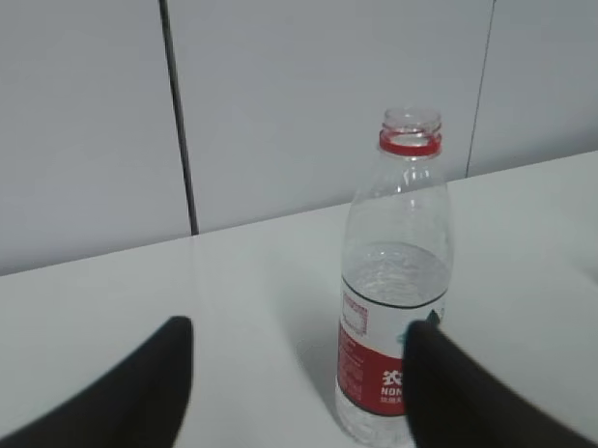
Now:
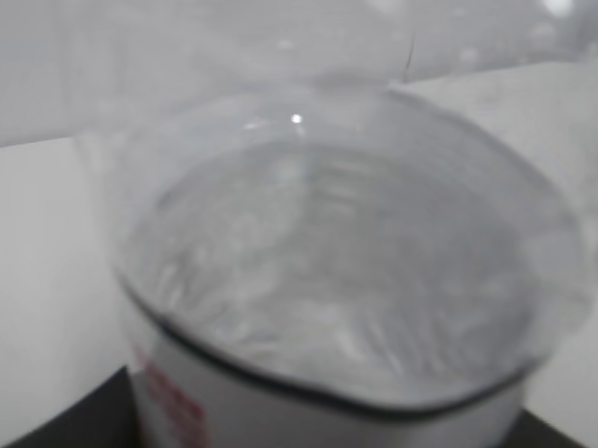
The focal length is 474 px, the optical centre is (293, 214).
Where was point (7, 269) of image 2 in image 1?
[246, 291]
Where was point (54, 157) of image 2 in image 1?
[250, 232]
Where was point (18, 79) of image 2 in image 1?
[233, 191]
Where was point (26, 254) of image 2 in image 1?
[252, 285]
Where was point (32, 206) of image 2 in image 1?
[247, 260]
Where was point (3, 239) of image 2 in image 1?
[240, 277]
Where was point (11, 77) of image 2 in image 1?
[229, 190]
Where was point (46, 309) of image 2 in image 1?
[268, 309]
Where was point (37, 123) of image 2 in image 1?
[239, 212]
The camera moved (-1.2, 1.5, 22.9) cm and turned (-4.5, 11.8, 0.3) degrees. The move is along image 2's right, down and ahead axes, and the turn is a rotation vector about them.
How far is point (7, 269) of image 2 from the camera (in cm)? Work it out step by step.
In image 1: (246, 291)
Lens distortion: small
Corrected for the turn = (246, 291) rotated by (4.5, -11.8, -0.3) degrees = (145, 256)
Parallax in x = 145 - 7 = 138 px
Pixels from centre = 145 - 293 = -148 px
Depth = (focal length × move right - pixels from centre × move ahead) / parallax = (474 × (-1.2) - (-148) × 22.9) / 138 = (-568.8 - (-3389.2)) / 138 = 2820.4 / 138 = 20.4 cm
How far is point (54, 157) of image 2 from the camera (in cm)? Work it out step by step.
In image 1: (250, 232)
Lens distortion: small
Corrected for the turn = (250, 232) rotated by (4.5, -11.8, -0.3) degrees = (148, 195)
Parallax in x = 148 - 54 = 94 px
Pixels from centre = 148 - 293 = -145 px
Depth = (focal length × move right - pixels from centre × move ahead) / parallax = (474 × (-1.2) - (-145) × 22.9) / 94 = (-568.8 - (-3320.5)) / 94 = 2751.7 / 94 = 29.3 cm
